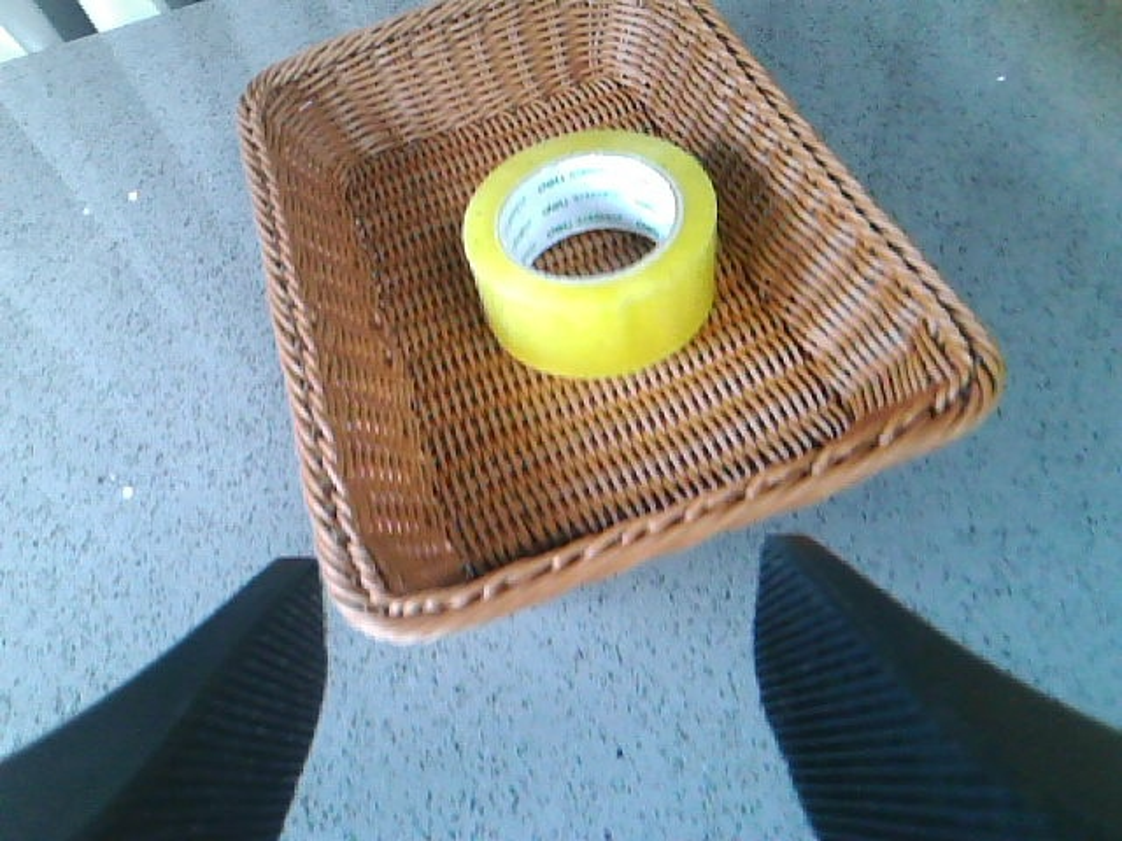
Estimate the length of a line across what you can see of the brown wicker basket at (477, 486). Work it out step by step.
Real size ~ 23.5 cm
Edge pixels: (286, 375), (846, 171)
Apparent size = sqrt((846 - 286)**2 + (375 - 171)**2) = 596 px
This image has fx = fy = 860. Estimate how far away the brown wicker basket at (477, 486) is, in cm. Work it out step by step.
Depth = focal length * real size / apparent size = 860 * 23.5 / 596 = 33.9 cm
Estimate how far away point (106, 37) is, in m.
0.608
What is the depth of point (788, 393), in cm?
35.2
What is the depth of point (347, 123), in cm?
46.8
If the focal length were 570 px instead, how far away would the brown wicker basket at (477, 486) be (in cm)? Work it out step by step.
Depth = focal length * real size / apparent size = 570 * 23.5 / 596 = 22.5 cm
